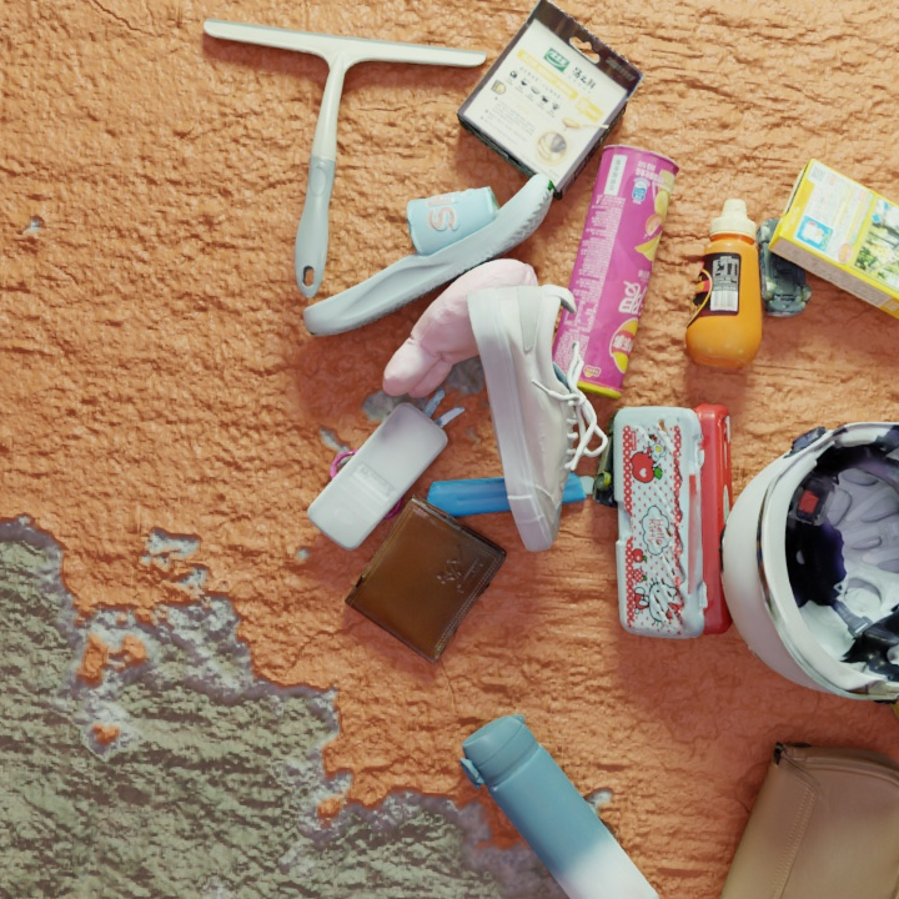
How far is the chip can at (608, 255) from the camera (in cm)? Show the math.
Edges: (643, 149), (582, 390)
True span across the view ~ 21.7 cm
Span in pixels = sqrt((643 - 582)**2 + (390 - 149)**2) = 249 px
Focal length ~ 1150 px
Depth = focal length * true span / span in pixels = 1150 * 21.7 / 249 = 100.2 cm
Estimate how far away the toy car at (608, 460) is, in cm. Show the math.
Edges: (626, 408), (602, 505)
True span across the view ~ 8.8 cm
Span in pixels = sqrt((626 - 602)**2 + (505 - 408)**2) = 100 px
Depth = focal length * true span / span in pixels = 1150 * 8.8 / 100 = 101.2 cm
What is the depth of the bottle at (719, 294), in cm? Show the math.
Edges: (742, 199), (704, 365)
True span across the view ~ 15.1 cm
Span in pixels = sqrt((742 - 704)**2 + (365 - 199)**2) = 170 px
Depth = focal length * true span / span in pixels = 1150 * 15.1 / 170 = 102.1 cm
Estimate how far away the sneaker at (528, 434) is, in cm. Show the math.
Edges: (492, 288), (548, 550)
True span across the view ~ 22.1 cm
Span in pixels = sqrt((548 - 492)**2 + (550 - 288)**2) = 268 px
Depth = focal length * true span / span in pixels = 1150 * 22.1 / 268 = 94.8 cm
